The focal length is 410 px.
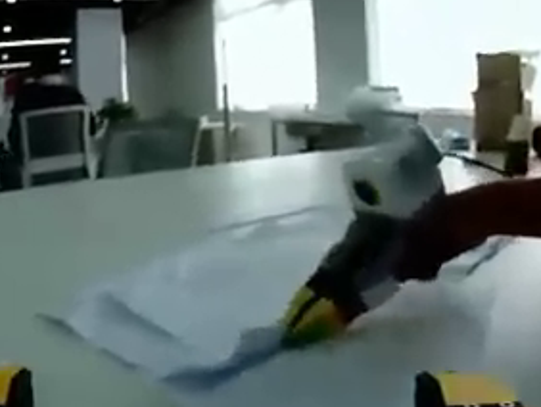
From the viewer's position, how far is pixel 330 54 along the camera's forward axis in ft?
10.854

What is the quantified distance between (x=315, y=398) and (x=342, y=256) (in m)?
0.128

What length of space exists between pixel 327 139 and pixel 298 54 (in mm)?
1072

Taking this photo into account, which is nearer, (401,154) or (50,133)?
(401,154)

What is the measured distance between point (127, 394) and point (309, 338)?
150mm

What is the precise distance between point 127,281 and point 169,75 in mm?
5813

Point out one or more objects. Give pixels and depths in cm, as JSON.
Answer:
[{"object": "cardboard box", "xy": [507, 91], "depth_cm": 148.9}, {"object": "papers", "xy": [229, 302], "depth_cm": 38.5}]

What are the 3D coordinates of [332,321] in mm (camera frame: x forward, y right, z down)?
(310, 51, 93)

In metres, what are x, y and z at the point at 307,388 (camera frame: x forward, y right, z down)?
(0.258, 0.029, 0.127)

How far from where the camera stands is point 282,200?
0.796 meters

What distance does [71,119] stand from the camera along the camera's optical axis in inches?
86.03

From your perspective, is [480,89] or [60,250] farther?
[480,89]

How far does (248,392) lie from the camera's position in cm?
25.4

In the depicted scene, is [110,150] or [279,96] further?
[279,96]

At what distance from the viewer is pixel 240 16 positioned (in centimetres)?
426.6

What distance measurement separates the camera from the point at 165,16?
18.289ft

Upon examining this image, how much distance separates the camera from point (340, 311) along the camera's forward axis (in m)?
0.310

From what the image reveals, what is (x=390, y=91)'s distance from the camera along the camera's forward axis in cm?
266.0
